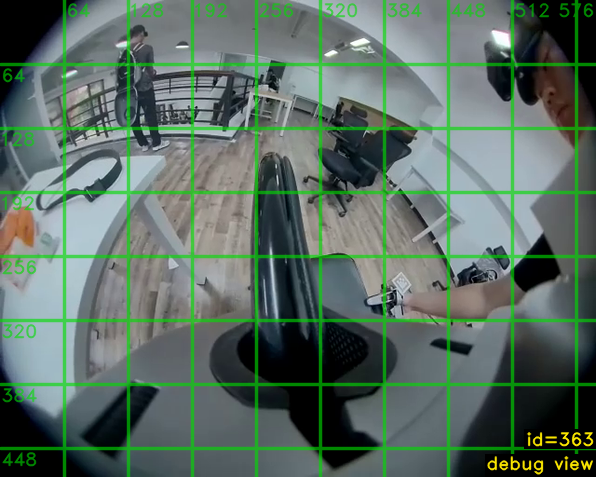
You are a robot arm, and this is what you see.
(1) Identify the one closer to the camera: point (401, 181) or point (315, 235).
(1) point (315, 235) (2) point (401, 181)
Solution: (1) point (315, 235)
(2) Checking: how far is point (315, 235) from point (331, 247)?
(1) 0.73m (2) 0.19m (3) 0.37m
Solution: (2) 0.19m
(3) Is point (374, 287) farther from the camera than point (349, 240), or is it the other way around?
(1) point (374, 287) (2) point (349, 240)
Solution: (2) point (349, 240)
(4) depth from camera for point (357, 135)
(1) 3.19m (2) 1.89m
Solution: (2) 1.89m
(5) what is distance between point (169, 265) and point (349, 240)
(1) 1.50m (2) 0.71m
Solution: (1) 1.50m
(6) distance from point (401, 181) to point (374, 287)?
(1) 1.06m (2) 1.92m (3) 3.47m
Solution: (2) 1.92m
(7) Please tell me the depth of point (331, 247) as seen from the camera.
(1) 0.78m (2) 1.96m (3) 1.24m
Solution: (3) 1.24m
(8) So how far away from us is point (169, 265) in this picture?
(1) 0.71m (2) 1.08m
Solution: (1) 0.71m
